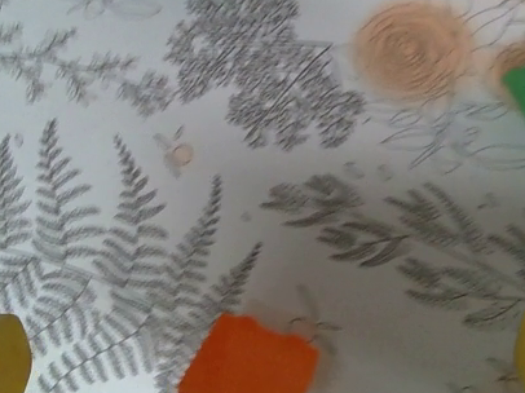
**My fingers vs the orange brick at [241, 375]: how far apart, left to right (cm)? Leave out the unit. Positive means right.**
-0.8

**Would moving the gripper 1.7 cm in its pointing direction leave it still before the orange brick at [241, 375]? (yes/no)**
Yes.

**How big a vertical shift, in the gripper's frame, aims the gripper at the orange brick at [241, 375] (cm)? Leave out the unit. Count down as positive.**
+4.5

